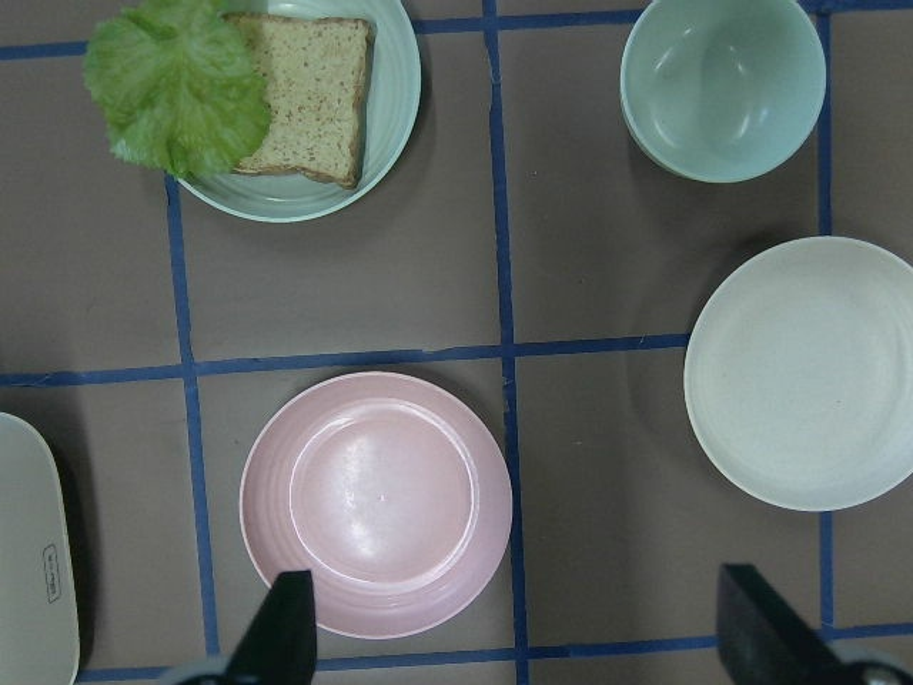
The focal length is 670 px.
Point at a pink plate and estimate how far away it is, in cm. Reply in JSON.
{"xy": [374, 503], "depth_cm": 52.7}
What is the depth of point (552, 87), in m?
0.482
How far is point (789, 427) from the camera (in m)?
0.508
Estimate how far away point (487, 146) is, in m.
0.488
